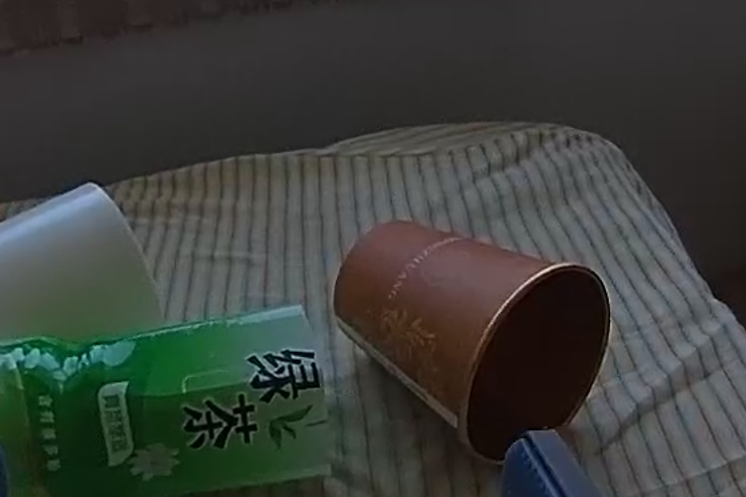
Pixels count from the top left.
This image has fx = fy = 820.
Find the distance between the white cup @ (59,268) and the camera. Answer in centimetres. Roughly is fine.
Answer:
approximately 30 centimetres
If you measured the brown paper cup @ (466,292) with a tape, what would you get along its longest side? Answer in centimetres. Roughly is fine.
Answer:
approximately 10 centimetres
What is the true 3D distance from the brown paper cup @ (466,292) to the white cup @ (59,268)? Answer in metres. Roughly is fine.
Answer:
approximately 0.15 metres
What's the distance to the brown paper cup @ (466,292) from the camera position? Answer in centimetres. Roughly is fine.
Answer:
approximately 25 centimetres
